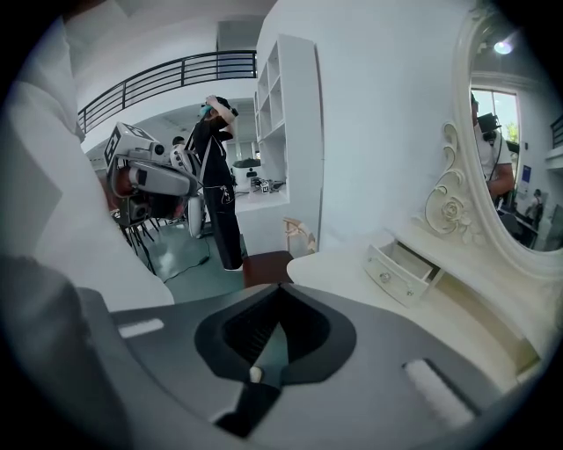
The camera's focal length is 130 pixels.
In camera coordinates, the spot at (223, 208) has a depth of 114.8 cm.
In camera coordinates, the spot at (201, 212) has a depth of 117.6 cm.
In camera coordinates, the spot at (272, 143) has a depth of 147.6 cm.
